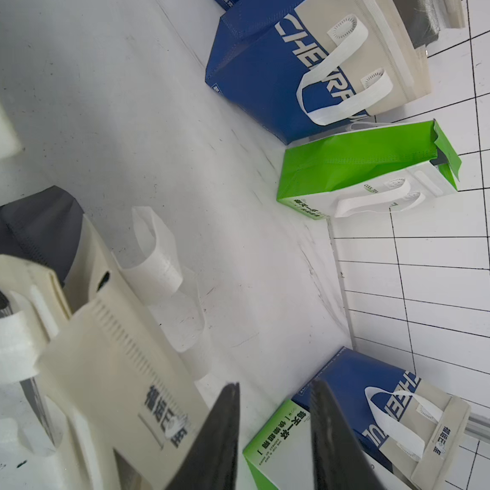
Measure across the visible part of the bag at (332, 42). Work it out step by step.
Physical size ~ 26.9 cm
Opposite edges: (208, 84), (401, 20)
Size in pixels = sqrt((401 - 208)**2 + (84 - 20)**2) = 203 px
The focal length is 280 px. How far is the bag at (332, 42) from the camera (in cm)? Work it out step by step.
Depth = focal length * physical size / size in pixels = 280 * 26.9 / 203 = 37.1 cm
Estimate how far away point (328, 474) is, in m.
0.06
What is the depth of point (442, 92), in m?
0.47
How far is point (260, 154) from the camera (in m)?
0.52
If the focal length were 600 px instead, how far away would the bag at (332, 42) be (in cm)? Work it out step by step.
Depth = focal length * physical size / size in pixels = 600 * 26.9 / 203 = 79.5 cm
